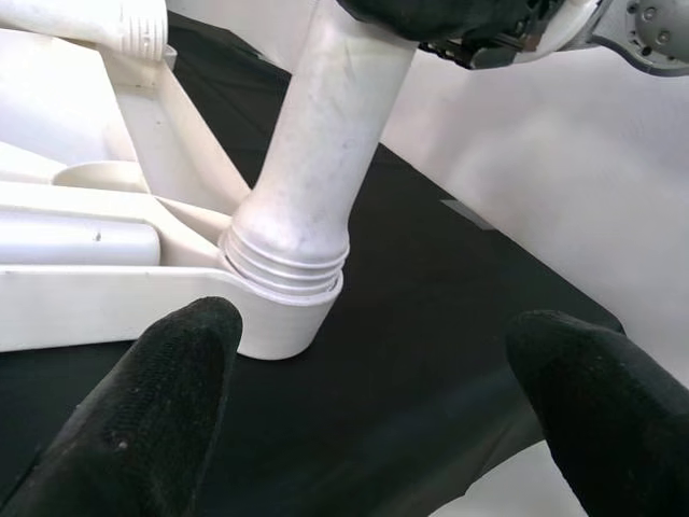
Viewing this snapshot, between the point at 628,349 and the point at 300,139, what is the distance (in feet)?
0.475

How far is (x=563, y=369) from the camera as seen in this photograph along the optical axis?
80mm

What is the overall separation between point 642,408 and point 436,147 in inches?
22.48

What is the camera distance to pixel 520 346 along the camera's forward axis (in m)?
0.096

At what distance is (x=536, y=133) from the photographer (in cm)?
50.4

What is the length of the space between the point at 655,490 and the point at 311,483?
0.171 meters

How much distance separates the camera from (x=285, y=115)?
0.619 ft

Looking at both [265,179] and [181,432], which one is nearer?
[181,432]

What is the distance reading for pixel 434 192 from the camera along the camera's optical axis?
23.28 inches

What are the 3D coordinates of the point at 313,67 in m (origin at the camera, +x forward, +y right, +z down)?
(0.172, -0.014, -0.075)

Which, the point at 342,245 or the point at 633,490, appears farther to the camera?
the point at 342,245

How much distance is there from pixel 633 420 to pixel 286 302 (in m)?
0.165

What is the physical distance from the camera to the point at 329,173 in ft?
0.627

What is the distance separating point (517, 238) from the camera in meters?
0.542

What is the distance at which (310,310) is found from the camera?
22.5cm

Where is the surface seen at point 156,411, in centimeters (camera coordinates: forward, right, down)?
(6.3, -2.8, 2.2)

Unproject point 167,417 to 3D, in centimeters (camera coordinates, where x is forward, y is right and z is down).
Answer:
(6.4, -2.6, 2.3)

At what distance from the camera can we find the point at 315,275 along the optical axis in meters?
0.213

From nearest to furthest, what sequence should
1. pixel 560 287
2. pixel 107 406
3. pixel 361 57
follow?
pixel 107 406 → pixel 361 57 → pixel 560 287

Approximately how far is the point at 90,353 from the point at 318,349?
0.120 metres

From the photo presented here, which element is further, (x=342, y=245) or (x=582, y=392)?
(x=342, y=245)

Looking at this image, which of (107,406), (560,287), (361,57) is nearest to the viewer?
(107,406)

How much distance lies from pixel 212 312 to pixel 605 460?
74 millimetres
